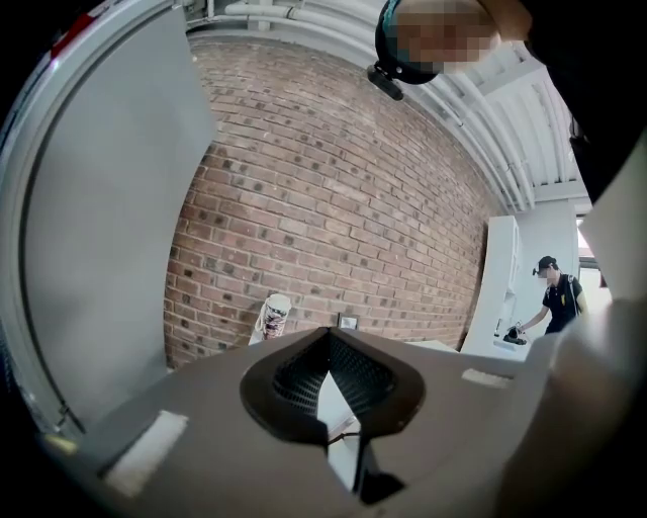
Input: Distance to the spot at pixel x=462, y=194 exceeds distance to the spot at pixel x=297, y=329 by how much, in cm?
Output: 31.6 centimeters.
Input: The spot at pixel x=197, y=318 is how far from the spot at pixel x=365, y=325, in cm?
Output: 76.2 centimeters.
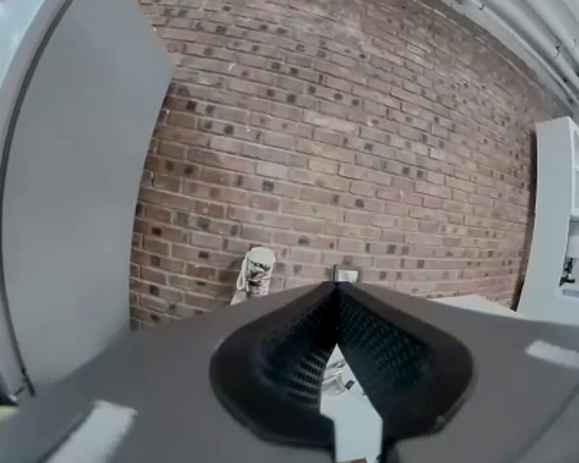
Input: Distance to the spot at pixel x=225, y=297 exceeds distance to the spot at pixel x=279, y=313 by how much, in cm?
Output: 74.6 centimeters.
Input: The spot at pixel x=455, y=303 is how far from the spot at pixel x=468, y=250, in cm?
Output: 28.8 centimeters.
